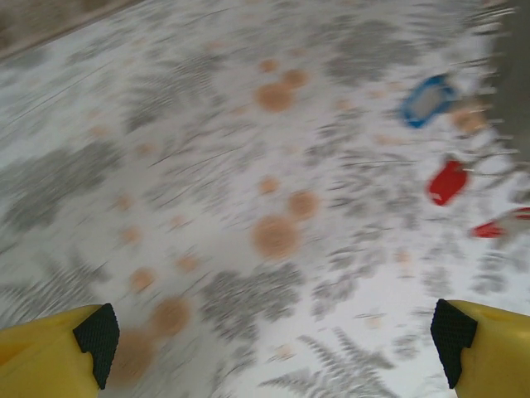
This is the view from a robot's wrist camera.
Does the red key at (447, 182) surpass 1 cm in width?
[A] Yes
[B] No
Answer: A
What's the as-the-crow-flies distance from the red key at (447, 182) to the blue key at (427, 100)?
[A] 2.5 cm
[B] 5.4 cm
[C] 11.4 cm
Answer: C
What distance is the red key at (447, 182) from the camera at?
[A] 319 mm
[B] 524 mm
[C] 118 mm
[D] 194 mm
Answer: A
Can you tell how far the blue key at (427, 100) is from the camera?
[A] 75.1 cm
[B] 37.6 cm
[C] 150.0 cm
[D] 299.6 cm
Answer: B
